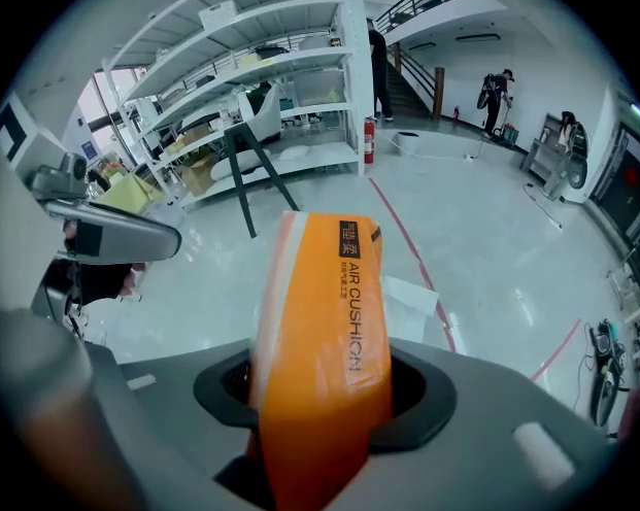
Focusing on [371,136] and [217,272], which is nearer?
[217,272]

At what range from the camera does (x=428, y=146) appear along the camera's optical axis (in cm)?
149.2

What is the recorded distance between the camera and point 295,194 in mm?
1255

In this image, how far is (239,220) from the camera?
3.787 feet

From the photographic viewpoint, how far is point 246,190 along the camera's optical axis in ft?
4.952

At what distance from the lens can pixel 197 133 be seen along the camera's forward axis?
3.000ft

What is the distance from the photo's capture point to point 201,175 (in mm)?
1199

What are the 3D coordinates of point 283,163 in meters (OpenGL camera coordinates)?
(-0.336, 0.861, -1.320)

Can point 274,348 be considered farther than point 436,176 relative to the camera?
No

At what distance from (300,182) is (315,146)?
1.831 ft

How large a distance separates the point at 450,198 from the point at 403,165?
26.22 inches

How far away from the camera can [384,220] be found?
2.953 feet

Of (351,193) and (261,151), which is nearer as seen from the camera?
(261,151)

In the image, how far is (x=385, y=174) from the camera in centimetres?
128.1

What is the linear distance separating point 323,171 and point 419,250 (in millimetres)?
1207

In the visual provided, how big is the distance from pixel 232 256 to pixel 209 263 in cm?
18.3

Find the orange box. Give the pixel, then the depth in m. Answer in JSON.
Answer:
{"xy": [322, 339], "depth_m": 0.063}

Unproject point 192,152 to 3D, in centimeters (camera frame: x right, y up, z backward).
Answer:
(-133.1, 107.5, -119.2)
